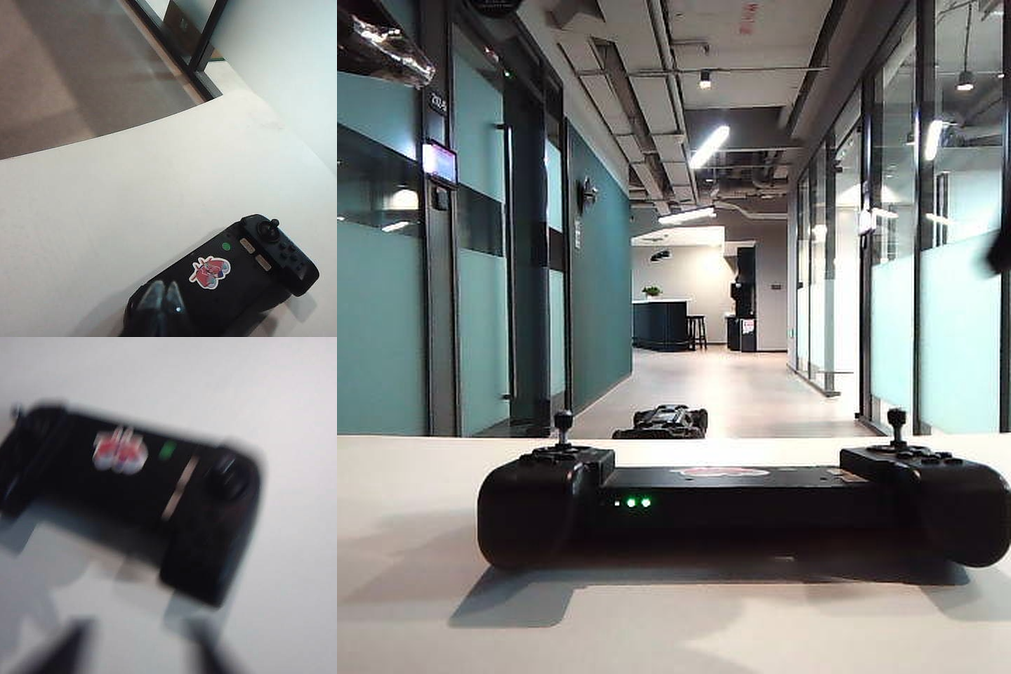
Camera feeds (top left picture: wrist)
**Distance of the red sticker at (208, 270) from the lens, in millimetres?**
336 millimetres

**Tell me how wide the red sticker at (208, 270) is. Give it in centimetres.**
3.4 centimetres

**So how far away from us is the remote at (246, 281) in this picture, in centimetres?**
34.4 centimetres

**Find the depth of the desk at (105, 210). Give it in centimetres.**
37.1 centimetres

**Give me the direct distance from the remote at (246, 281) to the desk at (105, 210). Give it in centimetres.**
17.7 centimetres

